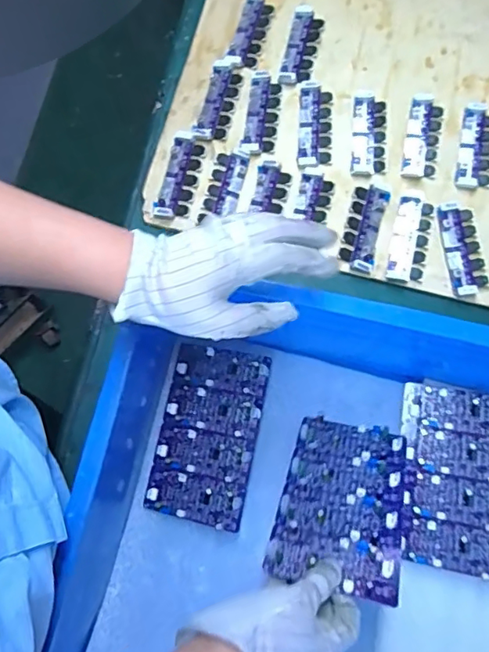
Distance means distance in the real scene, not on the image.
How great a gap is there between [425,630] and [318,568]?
22.3 cm

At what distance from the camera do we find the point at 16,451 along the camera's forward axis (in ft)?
1.241

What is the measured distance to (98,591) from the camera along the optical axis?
1.923 feet

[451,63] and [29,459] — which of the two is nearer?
[29,459]

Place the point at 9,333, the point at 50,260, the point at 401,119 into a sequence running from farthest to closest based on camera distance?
1. the point at 9,333
2. the point at 401,119
3. the point at 50,260

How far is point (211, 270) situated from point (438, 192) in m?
0.473

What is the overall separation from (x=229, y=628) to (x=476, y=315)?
18.24 inches

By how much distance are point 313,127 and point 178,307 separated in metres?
0.474

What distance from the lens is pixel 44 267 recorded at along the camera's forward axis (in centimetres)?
37.2

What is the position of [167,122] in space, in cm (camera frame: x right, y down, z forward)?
(-10.8, -28.8, 74.4)

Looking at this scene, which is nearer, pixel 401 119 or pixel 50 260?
pixel 50 260

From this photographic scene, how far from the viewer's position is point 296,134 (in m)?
0.739

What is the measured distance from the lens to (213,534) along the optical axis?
62.8 cm

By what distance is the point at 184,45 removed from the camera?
0.790 metres

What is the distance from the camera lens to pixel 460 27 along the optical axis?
0.787 m

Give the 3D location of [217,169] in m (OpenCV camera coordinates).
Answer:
(-0.037, -0.214, 0.722)

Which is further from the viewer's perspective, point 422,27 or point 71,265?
point 422,27

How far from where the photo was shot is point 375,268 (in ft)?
2.299

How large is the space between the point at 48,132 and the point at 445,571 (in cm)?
156.6

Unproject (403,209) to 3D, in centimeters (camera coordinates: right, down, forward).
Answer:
(21.1, -15.6, 71.6)

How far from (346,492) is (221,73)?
1.912 ft

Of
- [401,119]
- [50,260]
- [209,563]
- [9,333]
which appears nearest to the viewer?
[50,260]

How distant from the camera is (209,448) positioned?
61.6 cm
